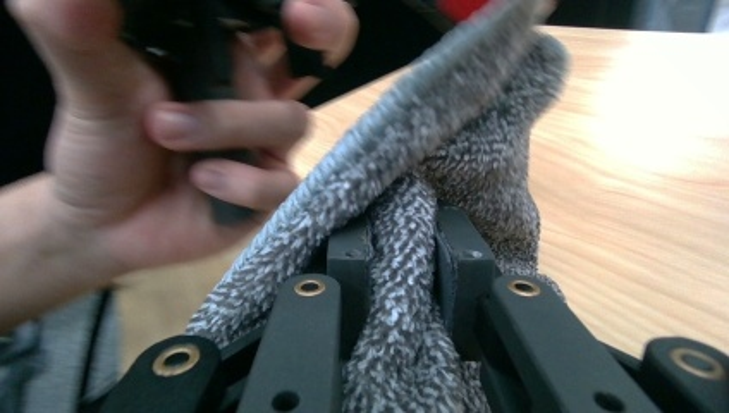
- how far is it point column 659, row 272 to the grey speckled cloth @ column 413, row 258
Use cm. Digits only.
= 17.5
- For the log: distance between point column 293, row 351 and point column 93, row 102 in cm? Digits only.
= 12.0
- Give the depth of point column 293, row 351 relative to the camera. Use cm. Digits only.
= 5.6
- Depth reading at the grey speckled cloth @ column 413, row 258 in cm? Digits only.
= 8.4
